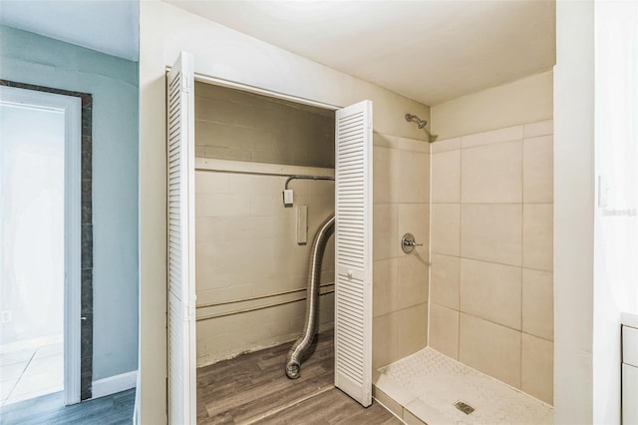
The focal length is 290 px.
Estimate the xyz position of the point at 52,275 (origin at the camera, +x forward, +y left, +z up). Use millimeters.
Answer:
(1655, 1521, -361)

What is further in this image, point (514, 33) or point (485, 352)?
point (485, 352)

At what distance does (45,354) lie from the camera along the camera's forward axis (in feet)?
5.37

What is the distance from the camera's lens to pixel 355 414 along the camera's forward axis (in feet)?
5.59

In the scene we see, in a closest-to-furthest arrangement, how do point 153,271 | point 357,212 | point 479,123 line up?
point 153,271
point 357,212
point 479,123

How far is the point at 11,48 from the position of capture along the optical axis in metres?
1.50

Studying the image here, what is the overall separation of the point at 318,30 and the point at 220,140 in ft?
3.97

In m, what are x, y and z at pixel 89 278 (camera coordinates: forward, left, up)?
(1.79, 1.41, -0.41)

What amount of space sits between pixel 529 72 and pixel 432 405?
2.14m

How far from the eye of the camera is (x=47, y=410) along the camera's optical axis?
1.65 metres

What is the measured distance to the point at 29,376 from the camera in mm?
1568

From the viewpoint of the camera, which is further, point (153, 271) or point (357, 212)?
point (357, 212)

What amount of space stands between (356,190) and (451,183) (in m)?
0.97

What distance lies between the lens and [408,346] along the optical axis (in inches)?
91.2

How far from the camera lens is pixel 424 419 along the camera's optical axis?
1.59 meters

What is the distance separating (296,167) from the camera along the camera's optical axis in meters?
2.65

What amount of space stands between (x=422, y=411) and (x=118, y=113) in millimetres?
2577

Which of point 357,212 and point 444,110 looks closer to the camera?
point 357,212

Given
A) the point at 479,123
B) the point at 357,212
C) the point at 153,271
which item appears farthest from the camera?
the point at 479,123

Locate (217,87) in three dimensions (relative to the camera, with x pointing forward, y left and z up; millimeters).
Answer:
(2289, 798, 987)

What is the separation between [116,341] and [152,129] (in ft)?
4.85

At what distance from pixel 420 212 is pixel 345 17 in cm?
155

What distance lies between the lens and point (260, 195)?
2.48m
